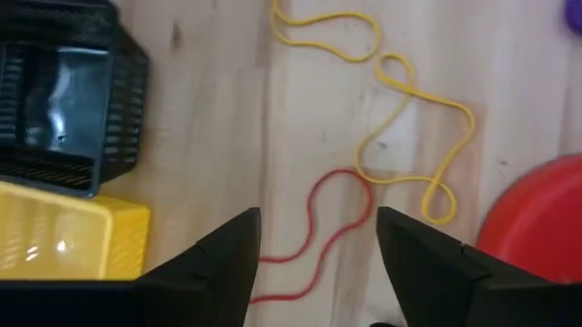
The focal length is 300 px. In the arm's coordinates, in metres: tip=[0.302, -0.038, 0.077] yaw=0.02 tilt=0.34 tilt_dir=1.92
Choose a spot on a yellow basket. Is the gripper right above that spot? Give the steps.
Yellow basket: pixel (74, 239)
Where the gripper would land: (324, 191)
Error right in the picture ≈ -0.191 m
Error up in the picture ≈ -0.038 m
Picture right, in the arm's axes = (cos(yaw), sin(yaw)) = (cos(0.02), sin(0.02)) = (1.000, 0.020)
Picture up, in the arm's axes = (-sin(yaw), cos(yaw)) = (-0.020, 1.000)
Move = error right × picture right + error up × picture up = -0.191 × (1.000, 0.020) + (-0.038) × (-0.020, 1.000) = (-0.190, -0.042) m
New position = tip + move = (0.302, -0.038) + (-0.190, -0.042) = (0.112, -0.080) m
Length of the move = √((-0.190)² + (-0.042)²) = 0.195 m
Lined up (within 0.02 m)? 0.195 ≥ 0.02, so no
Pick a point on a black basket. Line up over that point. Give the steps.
Black basket: pixel (74, 62)
Where the gripper would land: (324, 191)
Error right in the picture ≈ -0.186 m
Error up in the picture ≈ 0.096 m
Picture right, in the arm's axes = (cos(yaw), sin(yaw)) = (cos(0.02), sin(0.02)) = (1.000, 0.020)
Picture up, in the arm's axes = (-sin(yaw), cos(yaw)) = (-0.020, 1.000)
Move = error right × picture right + error up × picture up = -0.186 × (1.000, 0.020) + 0.096 × (-0.020, 1.000) = (-0.188, 0.092) m
New position = tip + move = (0.302, -0.038) + (-0.188, 0.092) = (0.114, 0.054) m
Length of the move = √((-0.188)² + 0.092²) = 0.209 m
Lined up already (within 0.02 m)? 0.209 ≥ 0.02, so no
